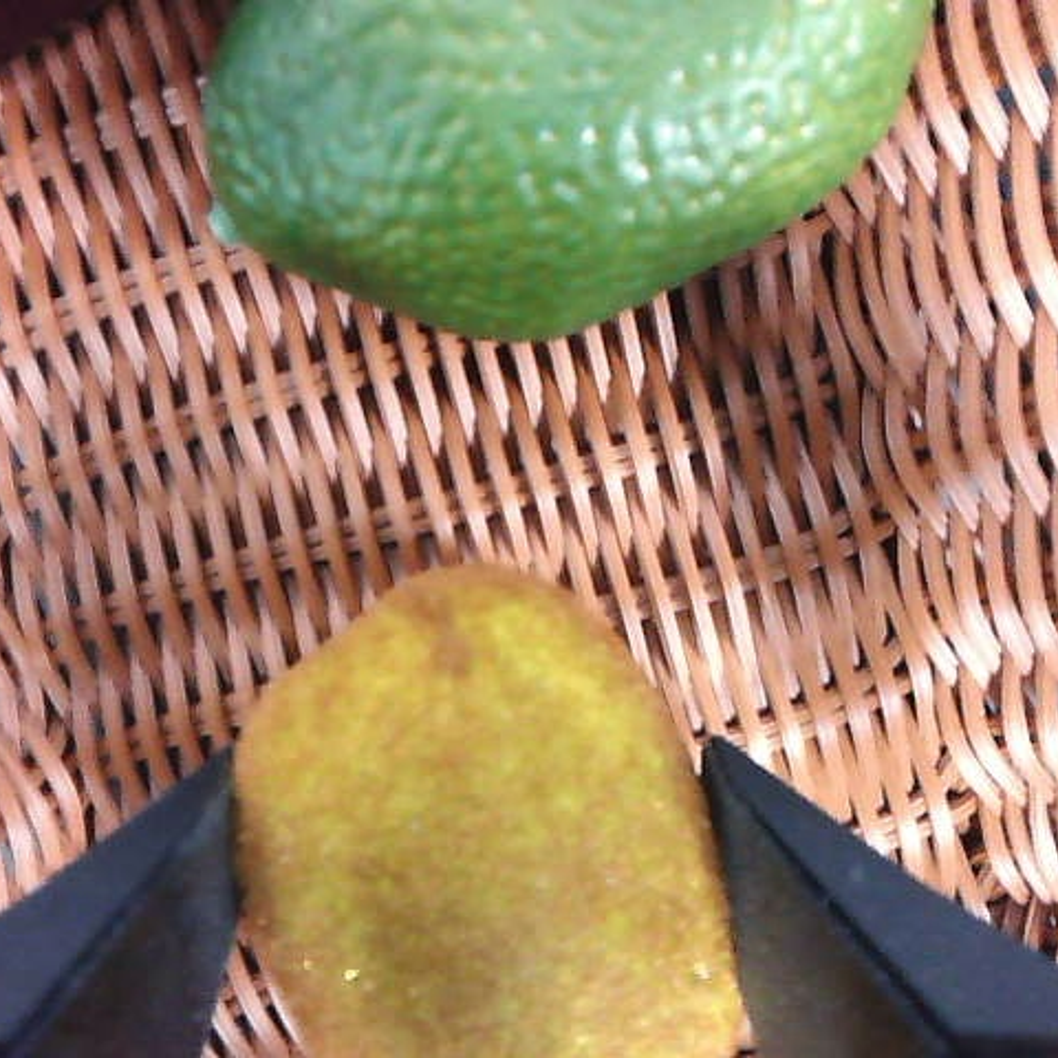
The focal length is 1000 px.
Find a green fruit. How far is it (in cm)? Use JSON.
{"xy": [552, 131], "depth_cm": 10.2}
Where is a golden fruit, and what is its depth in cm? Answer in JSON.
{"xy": [477, 836], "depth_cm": 10.0}
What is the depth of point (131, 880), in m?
0.089
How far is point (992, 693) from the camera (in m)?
0.145
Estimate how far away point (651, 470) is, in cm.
15.2
